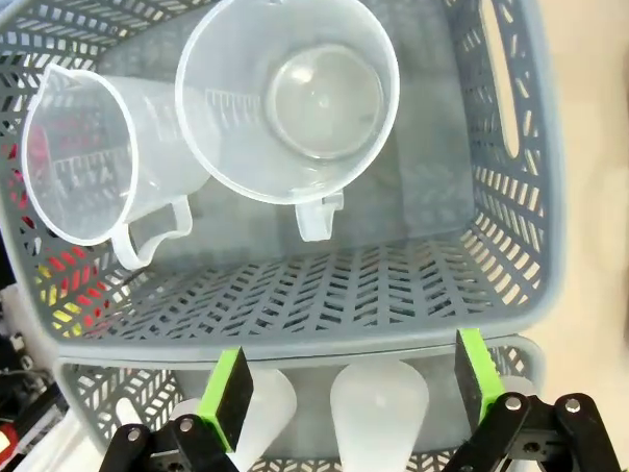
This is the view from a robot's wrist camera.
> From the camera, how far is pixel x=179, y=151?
21.2 cm
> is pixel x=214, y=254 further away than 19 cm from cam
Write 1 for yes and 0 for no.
1
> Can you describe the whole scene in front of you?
Two grey perforated baskets sit next to each other on a pale surface. The one farther from my gripper holds two translucent jugs with handles, and the nearer one holds several smooth whitish objects. My black fingers with bright green edges reach in over the nearer basket, and some red, yellow and dark clutter is visible at the left.
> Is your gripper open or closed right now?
My gripper is open.
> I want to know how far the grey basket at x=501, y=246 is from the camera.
19.8 cm
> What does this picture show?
It shows two grey plastic baskets seen from above, one holding two clear measuring jugs and the other holding whitish, rounded items, with my gripper's fingers at the bottom.
